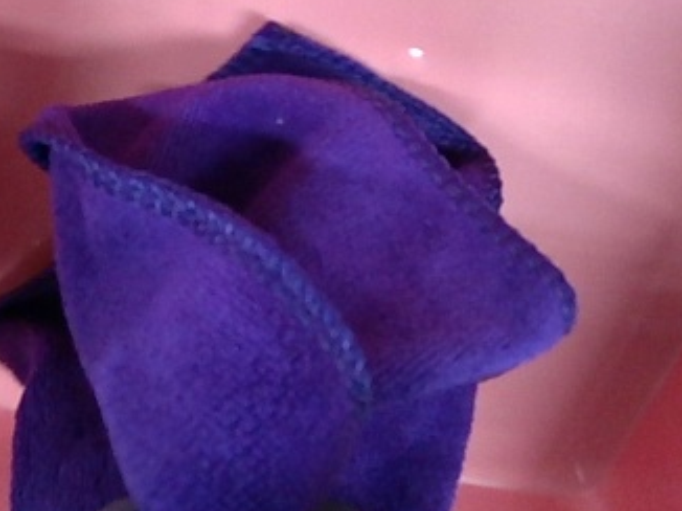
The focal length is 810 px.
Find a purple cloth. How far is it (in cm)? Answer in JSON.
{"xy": [264, 325], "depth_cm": 12.0}
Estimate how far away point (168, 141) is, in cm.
16.5
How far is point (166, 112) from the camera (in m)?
0.17
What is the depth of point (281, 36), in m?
0.20
